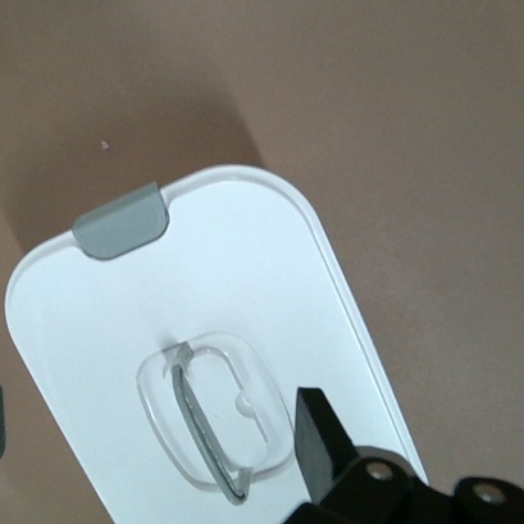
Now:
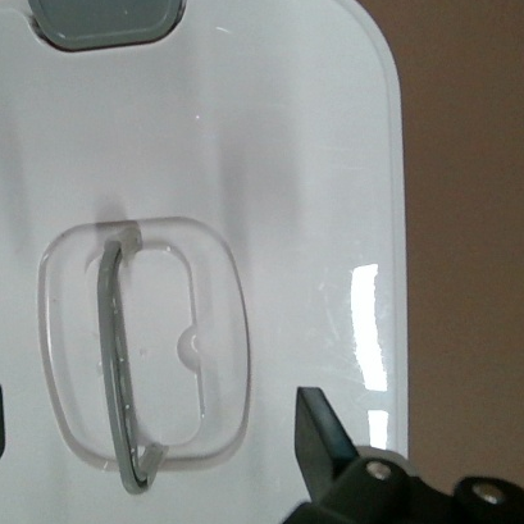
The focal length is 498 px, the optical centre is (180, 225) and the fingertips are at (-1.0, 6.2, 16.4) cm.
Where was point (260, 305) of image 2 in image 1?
[277, 368]
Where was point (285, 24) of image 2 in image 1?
[234, 206]
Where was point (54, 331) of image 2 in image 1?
[158, 418]
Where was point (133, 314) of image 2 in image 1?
[202, 396]
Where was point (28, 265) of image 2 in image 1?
[129, 386]
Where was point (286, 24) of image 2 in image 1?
[235, 205]
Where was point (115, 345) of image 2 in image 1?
[196, 423]
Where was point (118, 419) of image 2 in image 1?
[211, 463]
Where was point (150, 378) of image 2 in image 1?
[227, 430]
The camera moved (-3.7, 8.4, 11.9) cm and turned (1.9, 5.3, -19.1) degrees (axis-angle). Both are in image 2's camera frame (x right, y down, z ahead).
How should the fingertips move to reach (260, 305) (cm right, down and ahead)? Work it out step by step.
Same point in image 1: (277, 368)
Lens distortion: small
Without the rotation = (277, 368) rotated by (-1.9, -5.3, 19.1) degrees = (177, 401)
Disparity in y = 401 - 305 = 96 px
Pixels from centre = 401 - 225 = 176 px
Depth = (focal length * move down - pixels from centre * move ahead) / disparity = (498 * 8.4 - 176 * 11.9) / 96 = (4183.2 - 2094.4) / 96 = 2088.8 / 96 = 21.8 cm
Right of the camera = (x - centre x) * depth / focal length = (260 - 180) * 21.8 / 498 = 3.5 cm
Down from the camera = (y - centre y) * depth / focal length = (305 - 225) * 21.8 / 498 = 3.5 cm
Offset = (right, down, depth) - fingertips = (3.5, 3.5, 21.8) - (-1.0, 6.2, 16.4) = (4.5, -2.7, 5.4) cm
If I closed now, would that point be between the fingertips? no
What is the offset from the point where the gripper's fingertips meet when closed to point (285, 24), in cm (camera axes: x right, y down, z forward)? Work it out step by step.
Same point in image 1: (234, 206)
Lens distortion: small
Without the rotation = (234, 206) rotated by (-1.9, -5.3, 19.1) degrees = (189, 233)
Disparity in y = 233 - 24 = 209 px
Pixels from centre = 233 - 225 = 8 px
Depth = (focal length * move down - pixels from centre * move ahead) / disparity = (498 * 8.4 - 8 * 11.9) / 209 = (4183.2 - 95.2) / 209 = 4088 / 209 = 19.6 cm
Right of the camera = (x - centre x) * depth / focal length = (285 - 180) * 19.6 / 498 = 4.1 cm
Down from the camera = (y - centre y) * depth / focal length = (24 - 225) * 19.6 / 498 = -7.9 cm
Offset = (right, down, depth) - fingertips = (4.1, -7.9, 19.6) - (-1.0, 6.2, 16.4) = (5.1, -14.1, 3.2) cm
If I closed now, would that point be between the fingertips? no
